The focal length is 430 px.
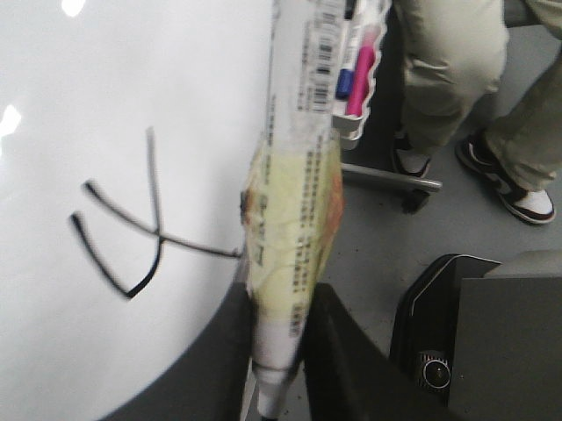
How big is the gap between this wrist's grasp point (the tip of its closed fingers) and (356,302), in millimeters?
967

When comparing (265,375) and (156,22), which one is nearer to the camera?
(265,375)

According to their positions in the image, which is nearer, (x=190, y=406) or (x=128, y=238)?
(x=190, y=406)

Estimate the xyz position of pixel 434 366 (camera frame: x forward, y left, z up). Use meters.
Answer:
(0.793, -0.277, -0.315)

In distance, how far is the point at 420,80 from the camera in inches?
29.91

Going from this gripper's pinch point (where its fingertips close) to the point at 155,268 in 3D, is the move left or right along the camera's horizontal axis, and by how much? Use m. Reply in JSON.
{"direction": "left", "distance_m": 0.059}

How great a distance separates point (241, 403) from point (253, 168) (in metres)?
0.05

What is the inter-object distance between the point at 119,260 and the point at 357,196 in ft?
3.27

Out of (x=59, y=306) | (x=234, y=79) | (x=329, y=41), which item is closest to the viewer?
(x=329, y=41)

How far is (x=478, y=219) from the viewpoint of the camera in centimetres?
111.0

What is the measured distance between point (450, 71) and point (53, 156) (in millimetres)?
668

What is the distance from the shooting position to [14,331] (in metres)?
0.16

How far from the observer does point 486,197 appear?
1.13m

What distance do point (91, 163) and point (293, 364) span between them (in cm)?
12.7

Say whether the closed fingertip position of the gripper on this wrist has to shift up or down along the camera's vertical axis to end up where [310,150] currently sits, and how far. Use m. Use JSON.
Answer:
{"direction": "up", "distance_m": 0.043}

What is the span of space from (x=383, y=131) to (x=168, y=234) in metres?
1.07

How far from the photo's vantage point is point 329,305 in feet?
0.32

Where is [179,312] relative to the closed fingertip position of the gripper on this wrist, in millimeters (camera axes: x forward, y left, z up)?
(95, 49, -25)

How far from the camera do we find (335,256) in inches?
42.74

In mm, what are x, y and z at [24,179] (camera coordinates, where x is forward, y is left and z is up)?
(170, 100, 5)

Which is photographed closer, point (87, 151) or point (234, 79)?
point (87, 151)

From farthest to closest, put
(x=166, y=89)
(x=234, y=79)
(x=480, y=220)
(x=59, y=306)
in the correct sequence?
(x=480, y=220) > (x=234, y=79) > (x=166, y=89) > (x=59, y=306)

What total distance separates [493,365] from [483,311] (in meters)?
0.10

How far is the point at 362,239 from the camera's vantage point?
1099 millimetres

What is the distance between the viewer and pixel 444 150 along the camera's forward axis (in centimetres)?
119.0

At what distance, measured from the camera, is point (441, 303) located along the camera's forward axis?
2.920 feet

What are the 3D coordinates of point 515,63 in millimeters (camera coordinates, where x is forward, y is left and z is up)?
(1264, -677, 374)
